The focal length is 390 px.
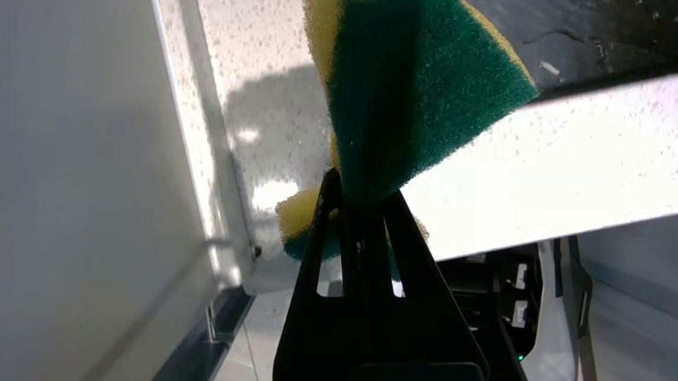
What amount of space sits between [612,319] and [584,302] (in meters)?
0.07

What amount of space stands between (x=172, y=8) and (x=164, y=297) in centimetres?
17.1

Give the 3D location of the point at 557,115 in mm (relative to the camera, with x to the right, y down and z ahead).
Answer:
(156, -54, 283)

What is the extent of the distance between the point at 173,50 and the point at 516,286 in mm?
1043

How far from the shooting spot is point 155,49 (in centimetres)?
21.9

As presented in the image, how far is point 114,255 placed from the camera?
0.478ft

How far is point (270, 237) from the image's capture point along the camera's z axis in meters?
0.29

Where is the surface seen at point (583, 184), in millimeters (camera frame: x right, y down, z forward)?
(179, -5, 290)

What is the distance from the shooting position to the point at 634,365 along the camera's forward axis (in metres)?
0.96

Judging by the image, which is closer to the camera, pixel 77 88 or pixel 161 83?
pixel 77 88

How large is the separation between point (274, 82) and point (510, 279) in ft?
3.16

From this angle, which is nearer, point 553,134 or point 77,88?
point 77,88

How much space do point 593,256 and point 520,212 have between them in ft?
2.84

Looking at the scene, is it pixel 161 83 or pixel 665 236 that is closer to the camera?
pixel 161 83

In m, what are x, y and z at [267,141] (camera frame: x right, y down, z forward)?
(-0.053, -0.036, 0.284)

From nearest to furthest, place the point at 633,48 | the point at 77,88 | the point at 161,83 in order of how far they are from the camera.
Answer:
the point at 77,88
the point at 161,83
the point at 633,48

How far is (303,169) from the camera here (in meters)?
0.29

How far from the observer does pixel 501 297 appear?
103.3 centimetres

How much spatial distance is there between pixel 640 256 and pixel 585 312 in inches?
10.02

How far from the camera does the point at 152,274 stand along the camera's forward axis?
0.17 meters

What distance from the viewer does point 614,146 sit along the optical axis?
0.940 ft

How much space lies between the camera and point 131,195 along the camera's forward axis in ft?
0.54

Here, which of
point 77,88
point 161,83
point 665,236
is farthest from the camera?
point 665,236
